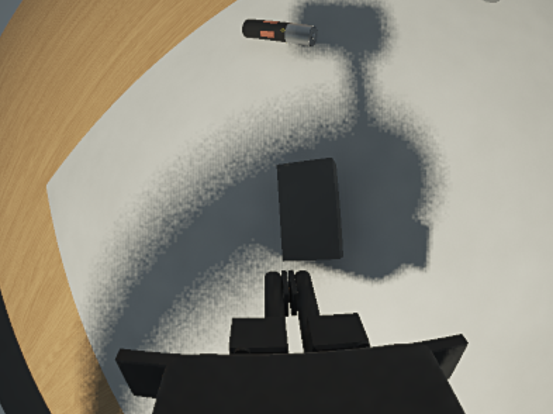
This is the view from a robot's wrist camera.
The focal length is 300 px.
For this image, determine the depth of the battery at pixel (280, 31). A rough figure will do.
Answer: 17 cm.
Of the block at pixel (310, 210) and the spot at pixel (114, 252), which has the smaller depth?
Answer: The block at pixel (310, 210).
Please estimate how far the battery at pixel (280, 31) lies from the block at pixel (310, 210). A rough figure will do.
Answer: 12 cm.
